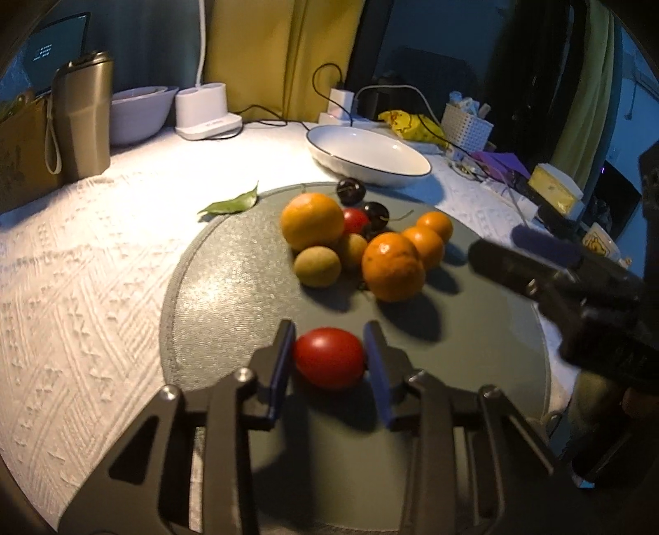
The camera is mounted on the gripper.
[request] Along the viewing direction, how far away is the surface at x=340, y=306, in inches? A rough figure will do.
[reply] About 6 in.
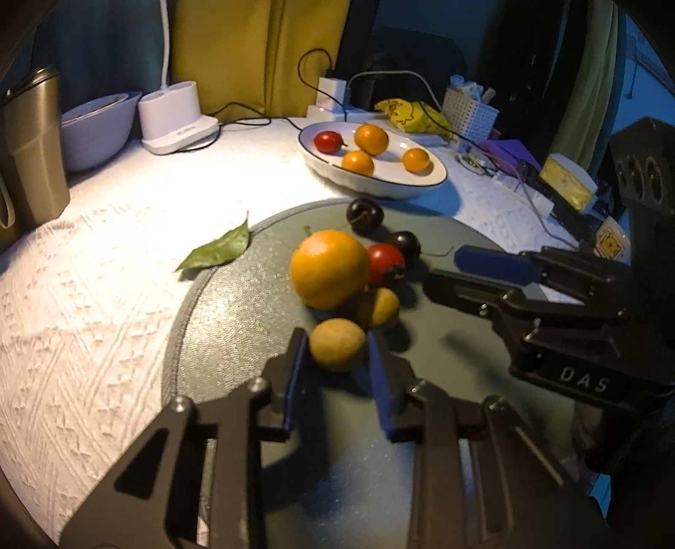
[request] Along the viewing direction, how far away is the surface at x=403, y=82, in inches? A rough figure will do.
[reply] About 16 in.
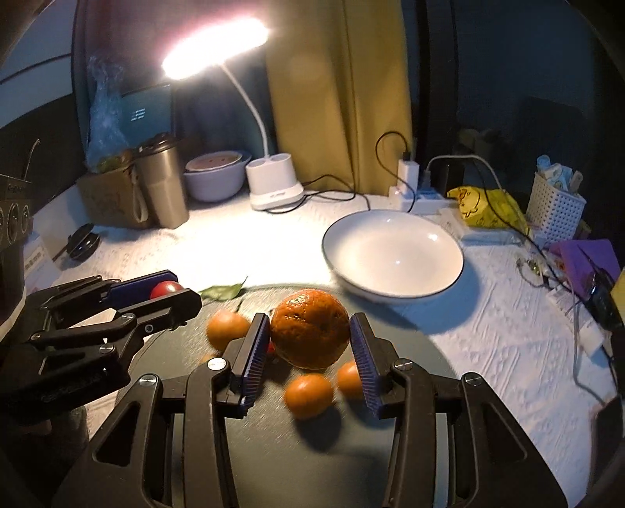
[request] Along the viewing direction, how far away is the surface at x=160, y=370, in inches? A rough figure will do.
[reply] About 7 in.
